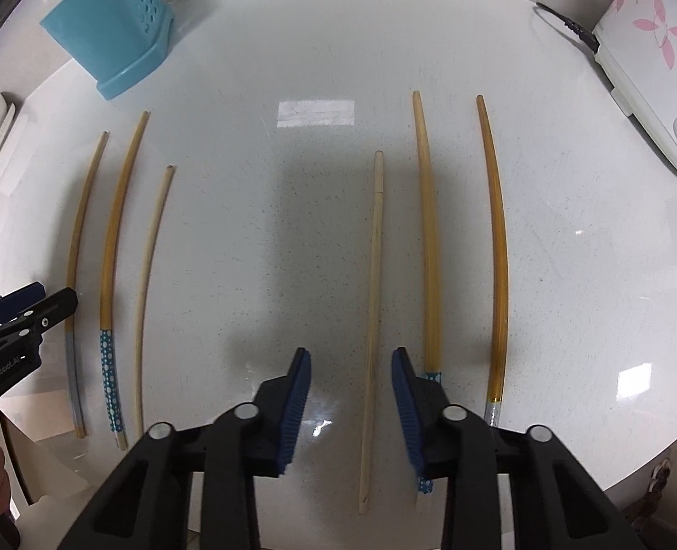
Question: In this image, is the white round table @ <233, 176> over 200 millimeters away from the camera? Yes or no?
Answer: No

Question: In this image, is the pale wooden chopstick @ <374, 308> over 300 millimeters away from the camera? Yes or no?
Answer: No

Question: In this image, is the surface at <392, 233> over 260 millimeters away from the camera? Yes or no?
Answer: No

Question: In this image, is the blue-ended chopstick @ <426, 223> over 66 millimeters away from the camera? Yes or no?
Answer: Yes

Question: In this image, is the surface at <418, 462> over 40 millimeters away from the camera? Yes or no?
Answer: Yes

